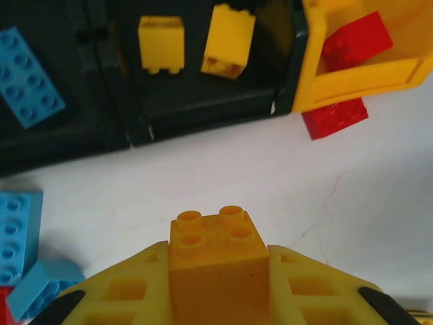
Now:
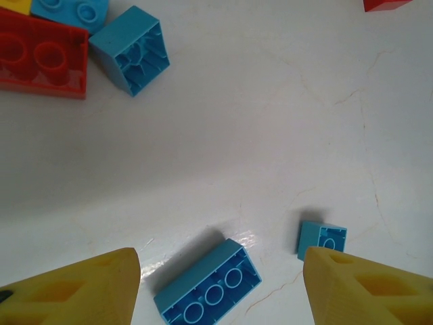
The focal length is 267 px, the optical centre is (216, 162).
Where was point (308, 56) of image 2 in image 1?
hidden
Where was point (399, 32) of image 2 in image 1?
[368, 142]
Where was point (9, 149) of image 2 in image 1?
out of view
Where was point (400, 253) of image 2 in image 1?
out of view
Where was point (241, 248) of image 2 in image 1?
out of view
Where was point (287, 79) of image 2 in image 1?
hidden
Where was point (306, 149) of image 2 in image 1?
hidden
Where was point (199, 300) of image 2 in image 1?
out of view
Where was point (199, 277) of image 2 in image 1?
out of view
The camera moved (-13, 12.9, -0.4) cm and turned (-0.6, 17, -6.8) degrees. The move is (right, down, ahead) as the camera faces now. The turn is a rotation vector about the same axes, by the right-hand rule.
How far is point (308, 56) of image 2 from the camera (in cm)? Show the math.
Match in image 1: hidden, so can't triangulate
Depth ~ 22.5 cm
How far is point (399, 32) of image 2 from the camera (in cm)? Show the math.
Match in image 1: (368, 142)
Lens distortion: small
Corrected for the turn = (368, 142) rotated by (0.6, -17, 6.8) degrees = (277, 153)
Shift in x = 277 - 399 = -122 px
Pixels from centre = 277 - 216 = 61 px
Depth = (focal length * move right - pixels from centre * move ahead) / shift = (267 * (-13) - 61 * (-0.4)) / (-122) = (-3471 - (-24.4)) / (-122) = -3446.6 / (-122) = 28.3 cm
